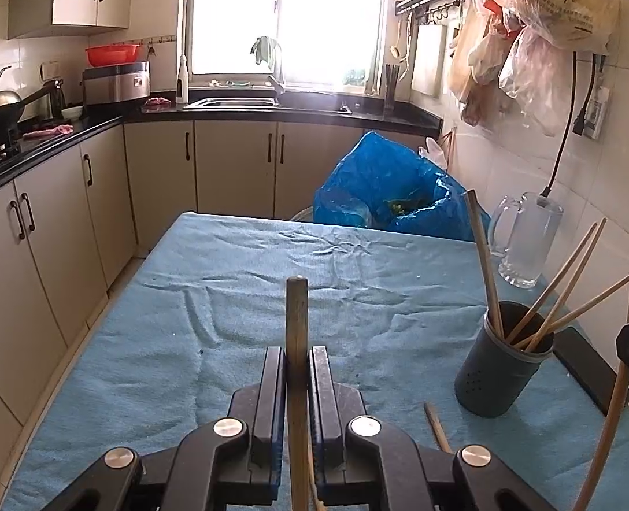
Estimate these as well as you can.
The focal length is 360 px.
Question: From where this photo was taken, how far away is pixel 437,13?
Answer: 130.5 centimeters

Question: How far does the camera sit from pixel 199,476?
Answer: 6.0 centimeters

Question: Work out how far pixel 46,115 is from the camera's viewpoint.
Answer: 128.7 centimeters

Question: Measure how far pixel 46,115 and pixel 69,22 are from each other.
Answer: 48.8 centimeters

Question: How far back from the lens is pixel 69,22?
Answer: 104.6 centimeters

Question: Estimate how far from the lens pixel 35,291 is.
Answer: 89.5 centimeters

